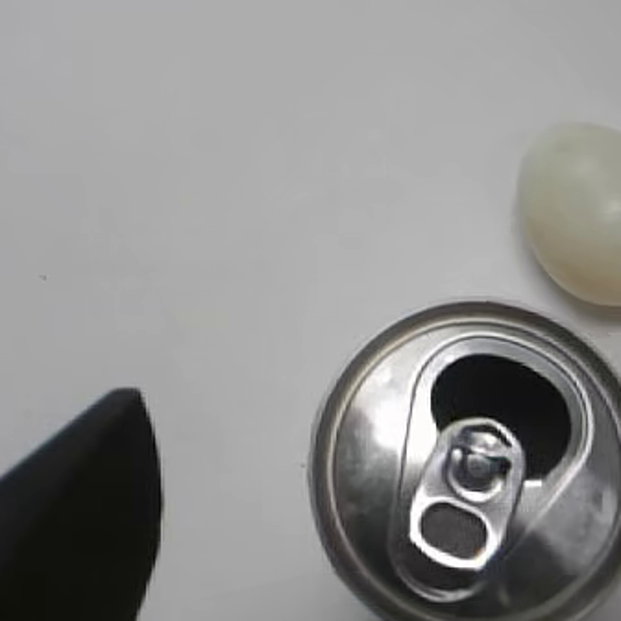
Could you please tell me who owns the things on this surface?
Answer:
Sorry, I can't tell.
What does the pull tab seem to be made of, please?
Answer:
It seems to be made of metal.
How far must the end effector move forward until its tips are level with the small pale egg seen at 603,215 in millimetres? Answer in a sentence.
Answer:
The forward offset of the small pale egg seen at 603,215 from the gripper's fingertips along the approach axis is 112 mm.
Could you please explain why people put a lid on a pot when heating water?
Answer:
A lid keeps heat in, so the water boils sooner.
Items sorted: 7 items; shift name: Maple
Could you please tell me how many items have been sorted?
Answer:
7 items.
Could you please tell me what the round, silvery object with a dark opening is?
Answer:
An opened drink can.
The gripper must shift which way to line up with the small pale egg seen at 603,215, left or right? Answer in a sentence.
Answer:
With respect to the fingers, the small pale egg seen at 603,215 is located on the right.
